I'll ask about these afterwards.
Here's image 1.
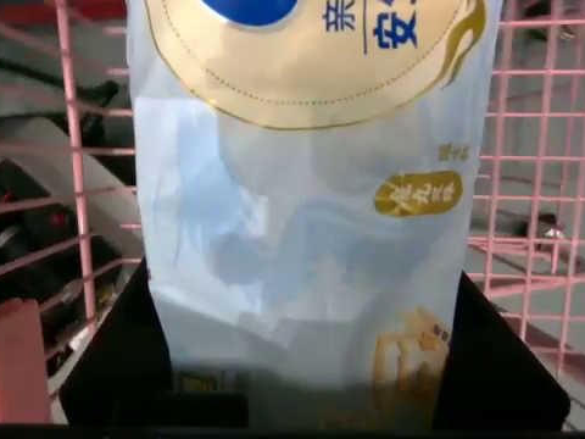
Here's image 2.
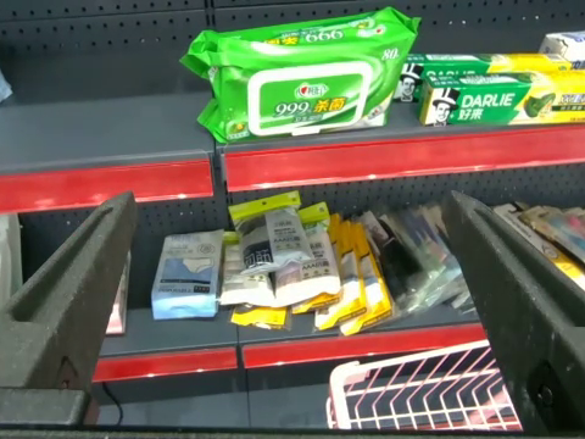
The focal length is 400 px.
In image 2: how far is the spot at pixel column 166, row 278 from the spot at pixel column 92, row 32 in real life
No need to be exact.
Just about 0.42 meters.
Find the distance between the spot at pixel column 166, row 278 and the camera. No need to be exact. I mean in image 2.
Its depth is about 0.73 meters.
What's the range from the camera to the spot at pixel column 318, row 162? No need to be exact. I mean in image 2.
0.41 meters from the camera.
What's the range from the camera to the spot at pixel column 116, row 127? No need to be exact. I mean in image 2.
Approximately 0.44 meters.
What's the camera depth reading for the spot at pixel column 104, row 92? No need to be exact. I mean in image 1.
Approximately 0.75 meters.
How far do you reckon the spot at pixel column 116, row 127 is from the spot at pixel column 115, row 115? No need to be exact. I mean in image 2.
Best guess: 0.03 meters.
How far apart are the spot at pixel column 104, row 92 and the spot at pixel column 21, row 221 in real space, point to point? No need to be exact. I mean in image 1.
Roughly 0.29 meters in a straight line.
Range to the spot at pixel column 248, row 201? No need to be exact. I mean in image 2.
0.83 meters or so.
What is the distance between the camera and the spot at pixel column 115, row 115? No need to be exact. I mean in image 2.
Maybe 0.46 meters.
